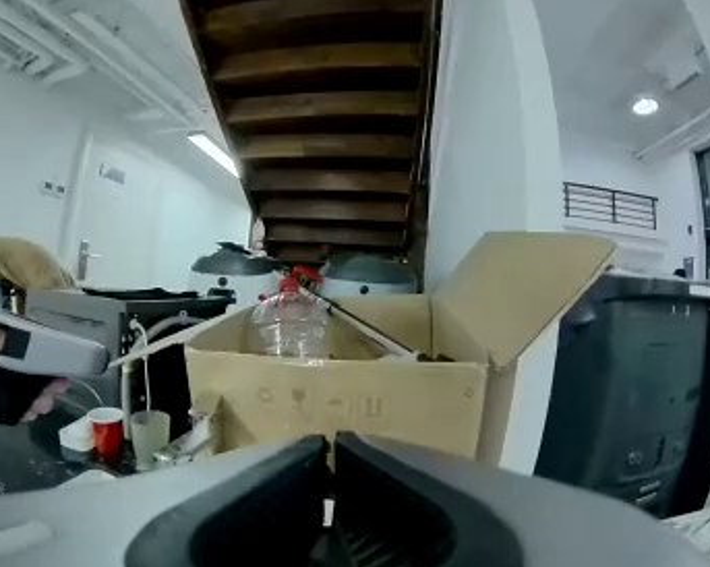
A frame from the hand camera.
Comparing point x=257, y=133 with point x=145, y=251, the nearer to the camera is point x=257, y=133.
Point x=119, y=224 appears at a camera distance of two hundred thirty-eight centimetres.
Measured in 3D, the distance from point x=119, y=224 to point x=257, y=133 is one hundred sixty-six centimetres.
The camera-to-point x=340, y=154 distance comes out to one hundred eighty-eight centimetres.
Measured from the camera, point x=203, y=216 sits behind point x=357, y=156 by one hundred seventy-seven centimetres.
